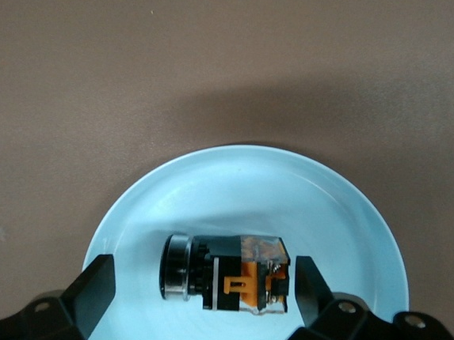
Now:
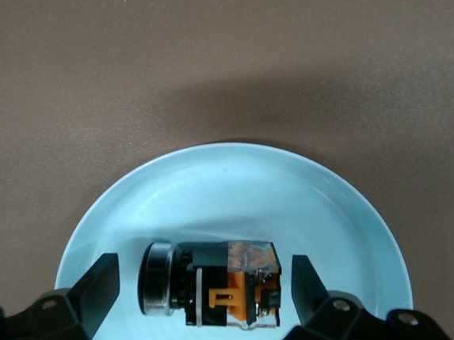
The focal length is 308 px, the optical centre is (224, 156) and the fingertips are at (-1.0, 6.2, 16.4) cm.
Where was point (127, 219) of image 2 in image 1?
[148, 213]
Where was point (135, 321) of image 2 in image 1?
[156, 306]
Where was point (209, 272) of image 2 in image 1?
[224, 261]
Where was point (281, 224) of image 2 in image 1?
[289, 220]
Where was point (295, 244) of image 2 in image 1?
[302, 239]
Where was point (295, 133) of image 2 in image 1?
[304, 137]
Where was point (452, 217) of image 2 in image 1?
[447, 219]
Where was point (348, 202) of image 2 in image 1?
[351, 202]
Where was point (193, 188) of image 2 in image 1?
[209, 186]
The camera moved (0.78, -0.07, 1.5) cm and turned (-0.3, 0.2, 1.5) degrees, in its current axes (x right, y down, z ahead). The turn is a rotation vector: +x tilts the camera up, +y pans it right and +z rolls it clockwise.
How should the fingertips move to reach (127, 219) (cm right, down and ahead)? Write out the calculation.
Same point in image 1: (148, 213)
Lens distortion: small
Corrected for the turn = (148, 213) rotated by (0.3, -0.2, -1.5) degrees = (148, 213)
Disparity in x = 148 - 127 = 21 px
Pixels from centre = 148 - 224 = -76 px
Depth = (focal length * move right - pixels from centre * move ahead) / disparity = (308 * 0.78 - (-76) * 1.5) / 21 = (240.24 - (-114)) / 21 = 354.24 / 21 = 16.9 cm
Right of the camera = (x - centre x) * depth / focal length = (127 - 224) * 16.9 / 308 = -5.3 cm
Down from the camera = (y - centre y) * depth / focal length = (219 - 156) * 16.9 / 308 = 3.5 cm
Offset = (right, down, depth) - fingertips = (-5.3, 3.5, 16.9) - (-1.0, 6.2, 16.4) = (-4.3, -2.7, 0.5) cm
Between the fingers? no
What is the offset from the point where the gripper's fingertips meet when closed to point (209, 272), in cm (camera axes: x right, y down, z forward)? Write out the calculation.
Same point in image 1: (224, 261)
Lens distortion: small
Corrected for the turn = (224, 261) rotated by (0.3, -0.2, -1.5) degrees = (226, 259)
Disparity in x = 226 - 209 = 17 px
Pixels from centre = 226 - 224 = 2 px
Depth = (focal length * move right - pixels from centre * move ahead) / disparity = (308 * 0.78 - 2 * 1.5) / 17 = (240.24 - 3) / 17 = 237.24 / 17 = 14.0 cm
Right of the camera = (x - centre x) * depth / focal length = (209 - 224) * 14.0 / 308 = -0.7 cm
Down from the camera = (y - centre y) * depth / focal length = (272 - 156) * 14.0 / 308 = 5.3 cm
Offset = (right, down, depth) - fingertips = (-0.7, 5.3, 14.0) - (-1.0, 6.2, 16.4) = (0.3, -0.9, -2.4) cm
Between the fingers? maybe
